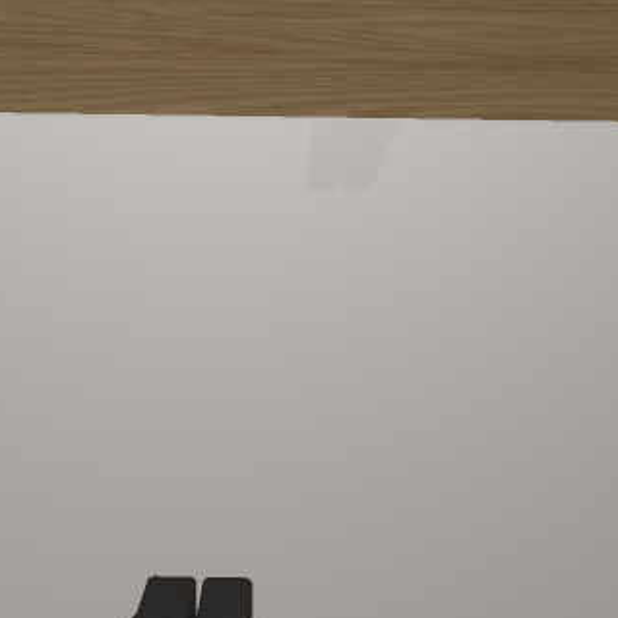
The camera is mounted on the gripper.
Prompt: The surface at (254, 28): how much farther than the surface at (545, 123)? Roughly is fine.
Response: about 66 centimetres

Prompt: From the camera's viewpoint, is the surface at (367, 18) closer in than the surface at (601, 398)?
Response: nope

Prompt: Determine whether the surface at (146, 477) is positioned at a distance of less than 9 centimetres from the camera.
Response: nope

